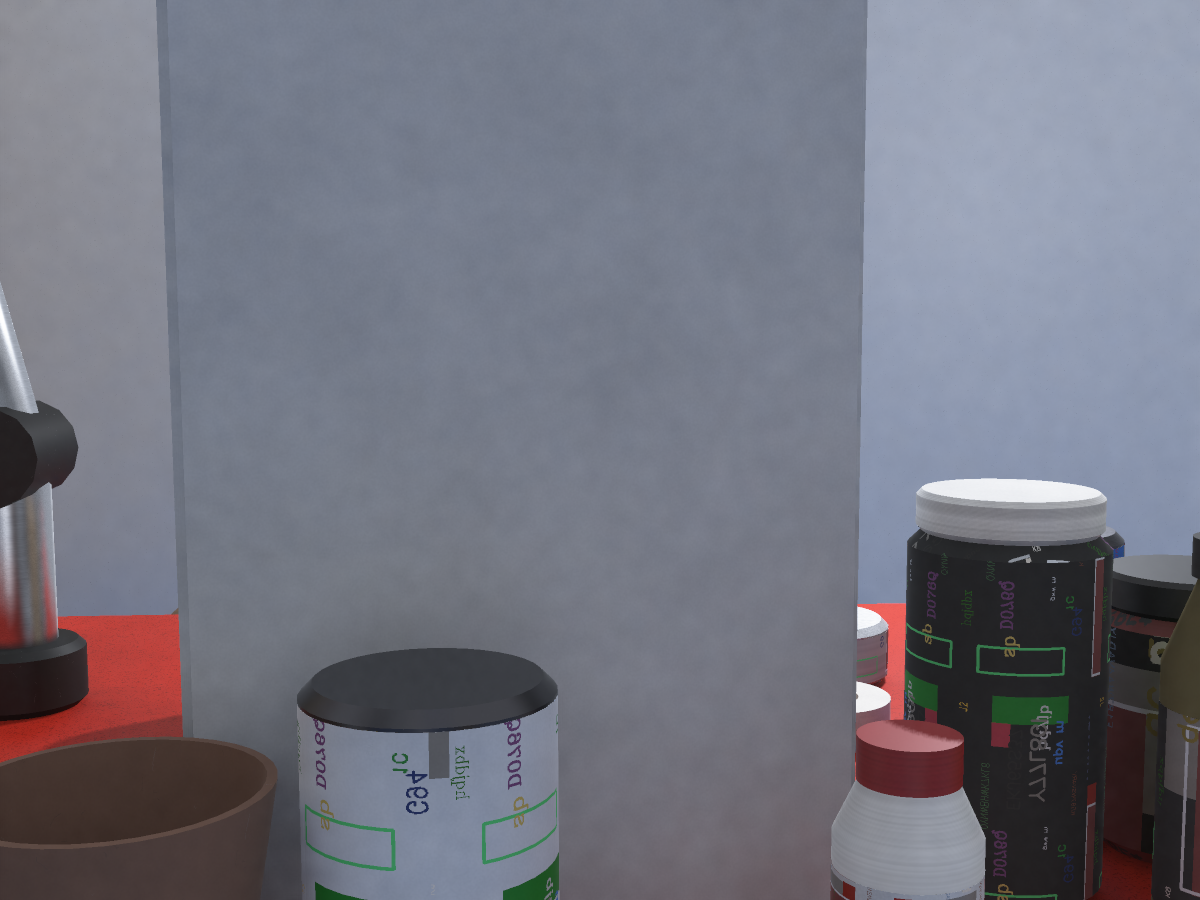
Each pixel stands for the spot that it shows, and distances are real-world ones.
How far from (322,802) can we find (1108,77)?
3.68 m

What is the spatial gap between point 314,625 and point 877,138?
3544 mm

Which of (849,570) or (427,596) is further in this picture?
(849,570)

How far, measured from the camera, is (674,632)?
48.4 centimetres

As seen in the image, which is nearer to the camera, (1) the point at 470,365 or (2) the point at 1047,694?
(1) the point at 470,365

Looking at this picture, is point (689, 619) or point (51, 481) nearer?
point (689, 619)

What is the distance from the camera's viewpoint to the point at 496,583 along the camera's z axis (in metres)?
0.47

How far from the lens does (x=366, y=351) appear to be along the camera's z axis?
0.45 meters

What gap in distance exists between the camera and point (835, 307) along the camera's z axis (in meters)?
0.49

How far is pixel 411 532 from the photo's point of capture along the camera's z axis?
0.46m

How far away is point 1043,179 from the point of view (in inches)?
145.59

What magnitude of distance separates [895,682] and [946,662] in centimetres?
31.6

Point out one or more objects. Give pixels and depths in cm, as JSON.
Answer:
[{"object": "bottle", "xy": [907, 819], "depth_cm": 39.2}]

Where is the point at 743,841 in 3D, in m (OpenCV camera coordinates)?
(0.050, 0.137, 0.499)

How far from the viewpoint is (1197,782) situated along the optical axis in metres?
0.46

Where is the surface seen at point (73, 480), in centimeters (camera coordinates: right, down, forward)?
(-164.3, 9.5, 446.0)

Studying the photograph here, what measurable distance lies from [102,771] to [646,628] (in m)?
0.18

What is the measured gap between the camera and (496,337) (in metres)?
0.46
